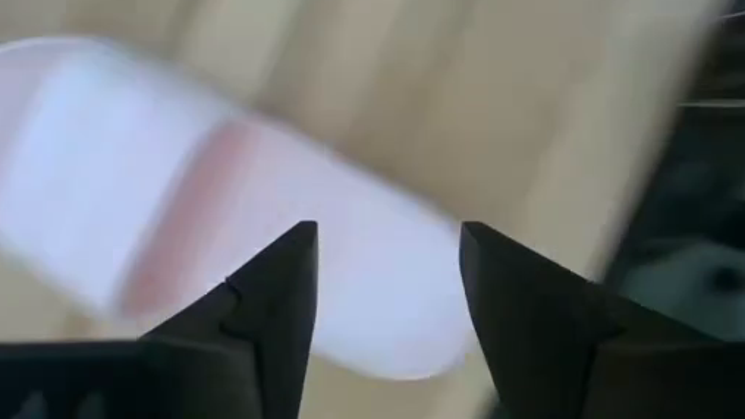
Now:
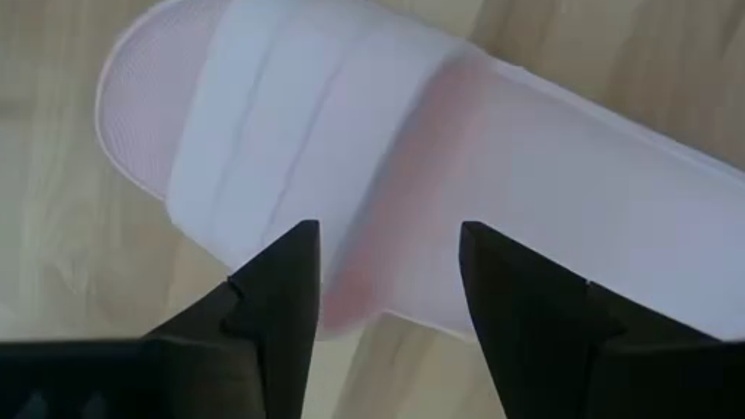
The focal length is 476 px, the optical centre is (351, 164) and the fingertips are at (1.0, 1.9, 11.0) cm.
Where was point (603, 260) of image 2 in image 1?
[337, 263]
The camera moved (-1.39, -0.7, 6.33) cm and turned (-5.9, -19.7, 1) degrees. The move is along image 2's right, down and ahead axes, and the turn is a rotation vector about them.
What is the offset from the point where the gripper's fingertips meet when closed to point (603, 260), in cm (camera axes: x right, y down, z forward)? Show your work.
Same point in image 1: (337, 263)
Lens distortion: small
With the camera's turn undone = (337, 263) rotated by (5.9, 19.7, -1) degrees = (506, 215)
Disparity in x = 506 - 603 = -97 px
Pixels from centre = 506 - 351 = 155 px
Depth = (focal length * move right - pixels from centre * move ahead) / disparity = (476 * (-1.39) - 155 * 6.33) / (-97) = (-661.64 - 981.15) / (-97) = -1642.79 / (-97) = 16.9 cm
Right of the camera = (x - centre x) * depth / focal length = (603 - 351) * 16.9 / 476 = 8.9 cm
Down from the camera = (y - centre y) * depth / focal length = (260 - 164) * 16.9 / 476 = 3.4 cm
From the fingertips = (right, down, depth) - fingertips = (8.9, 3.4, 16.9) - (1.0, 1.9, 11.0) = (7.9, 1.5, 5.9) cm
Would closing now pinch that exact spot? no
